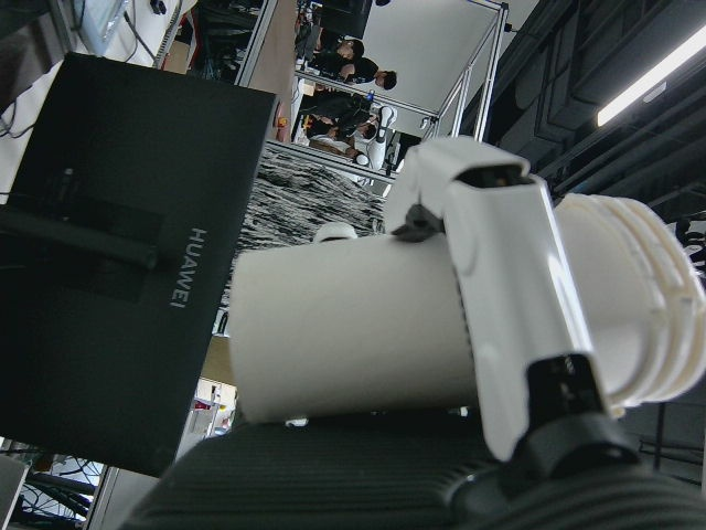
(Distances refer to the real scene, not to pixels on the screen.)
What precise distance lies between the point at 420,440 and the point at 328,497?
0.034 metres

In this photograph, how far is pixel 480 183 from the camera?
0.342 feet

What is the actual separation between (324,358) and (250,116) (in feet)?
2.139

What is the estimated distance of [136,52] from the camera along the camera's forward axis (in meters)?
1.152

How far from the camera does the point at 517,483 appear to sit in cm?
8.6

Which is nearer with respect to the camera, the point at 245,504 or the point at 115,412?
the point at 245,504

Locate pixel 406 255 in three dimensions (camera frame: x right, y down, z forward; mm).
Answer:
(13, -3, 132)

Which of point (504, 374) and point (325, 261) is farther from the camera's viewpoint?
point (325, 261)

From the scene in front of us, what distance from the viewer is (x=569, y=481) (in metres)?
0.081

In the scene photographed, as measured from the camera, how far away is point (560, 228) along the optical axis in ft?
0.459

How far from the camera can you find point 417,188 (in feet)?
0.395

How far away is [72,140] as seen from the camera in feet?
2.320

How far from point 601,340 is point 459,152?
56 millimetres

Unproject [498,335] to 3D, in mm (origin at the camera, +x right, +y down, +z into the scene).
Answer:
(26, 12, 93)

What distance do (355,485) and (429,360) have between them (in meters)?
0.037

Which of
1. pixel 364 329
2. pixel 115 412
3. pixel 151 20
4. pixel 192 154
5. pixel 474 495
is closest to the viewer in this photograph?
pixel 474 495

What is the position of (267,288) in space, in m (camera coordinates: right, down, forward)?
(-0.022, 0.005, 0.131)

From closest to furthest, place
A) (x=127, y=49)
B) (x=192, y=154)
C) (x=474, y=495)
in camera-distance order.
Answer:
(x=474, y=495)
(x=192, y=154)
(x=127, y=49)

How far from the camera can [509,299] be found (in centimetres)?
9.3

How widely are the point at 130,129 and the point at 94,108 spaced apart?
6.4cm

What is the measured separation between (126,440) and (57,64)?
591 mm

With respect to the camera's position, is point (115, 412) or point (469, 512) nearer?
point (469, 512)

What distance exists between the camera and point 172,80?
2.392ft
